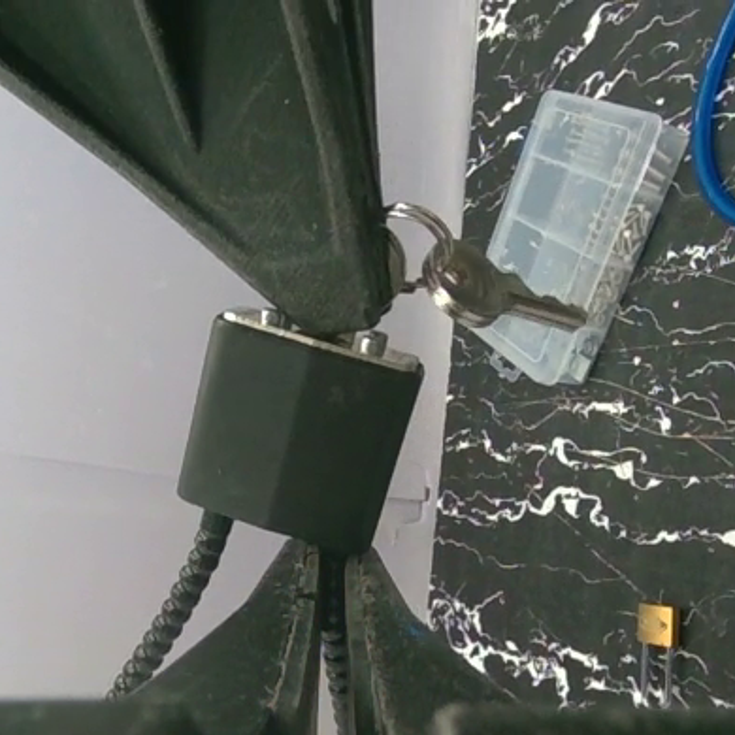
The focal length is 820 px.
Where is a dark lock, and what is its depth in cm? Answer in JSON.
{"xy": [308, 400], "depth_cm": 12.3}
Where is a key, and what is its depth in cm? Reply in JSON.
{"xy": [479, 293], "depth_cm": 12.6}
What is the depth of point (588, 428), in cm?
63.0
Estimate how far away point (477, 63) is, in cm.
81.5
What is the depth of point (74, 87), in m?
0.119
